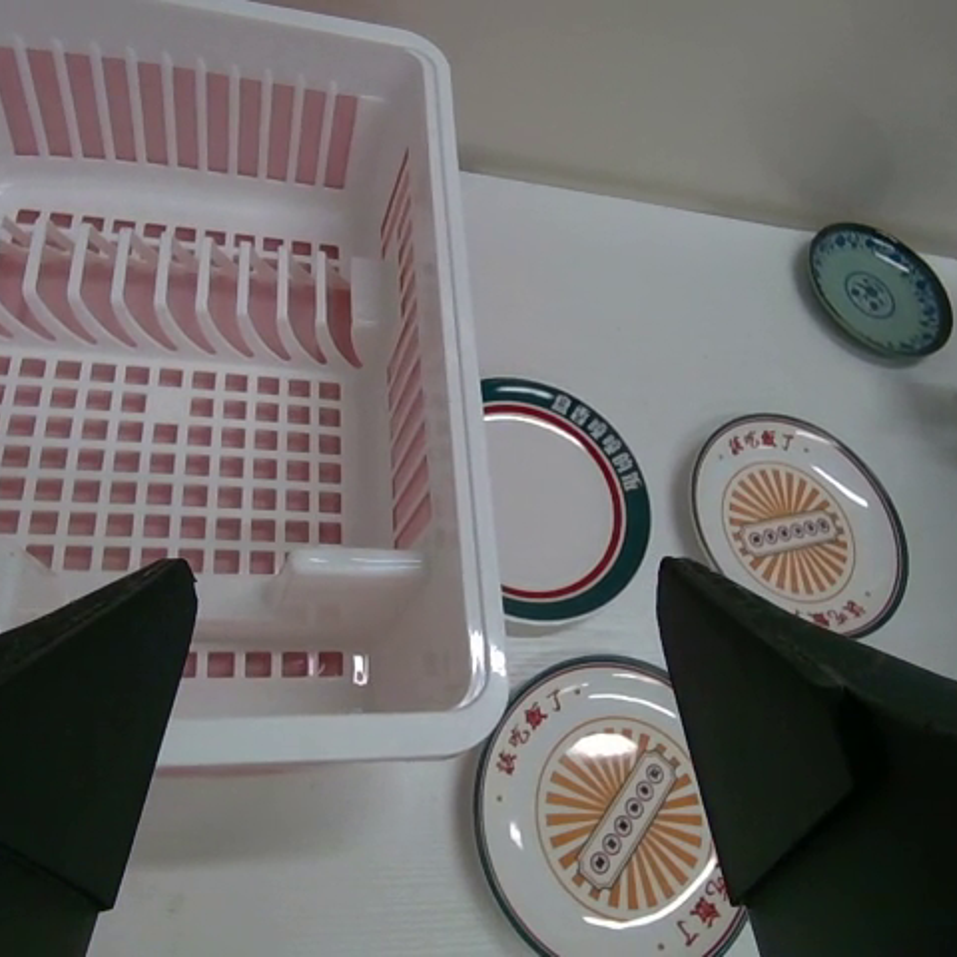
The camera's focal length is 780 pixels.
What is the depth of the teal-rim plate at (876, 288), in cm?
70.1
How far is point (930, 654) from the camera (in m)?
0.56
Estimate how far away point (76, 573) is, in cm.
42.0
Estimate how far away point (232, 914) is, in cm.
38.9
